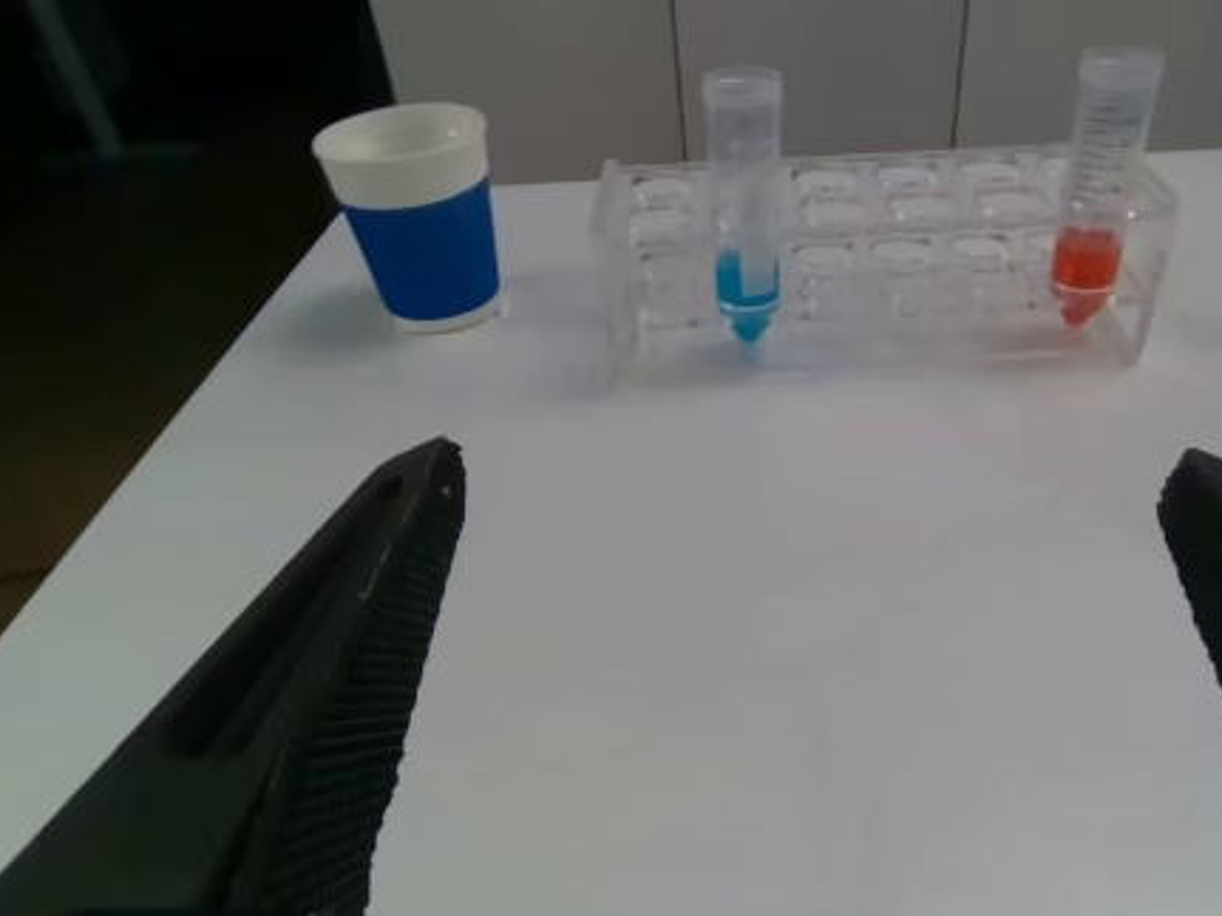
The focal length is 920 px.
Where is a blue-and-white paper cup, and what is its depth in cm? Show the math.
Position in the image: (438, 197)
Opposite edges: (397, 105), (414, 329)
Apparent size = sqrt((414 - 397)^2 + (329 - 105)^2) = 225 px
True size: about 10.8 cm
Distance from the camera = focal length * true size / apparent size = 920 * 10.8 / 225 = 44.2 cm
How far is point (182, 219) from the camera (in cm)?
250.9
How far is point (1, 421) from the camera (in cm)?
184.3
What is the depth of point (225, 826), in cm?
6.6
